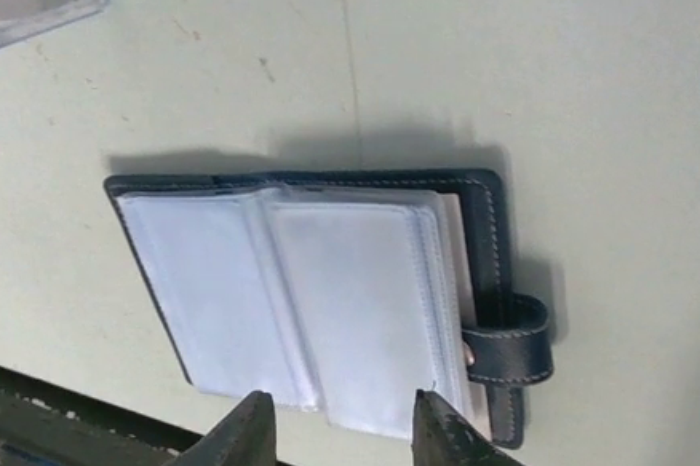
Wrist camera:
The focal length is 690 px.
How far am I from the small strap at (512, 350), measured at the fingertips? The Euclidean distance from the gripper fingertips to the small strap at (512, 350) is 78 mm.
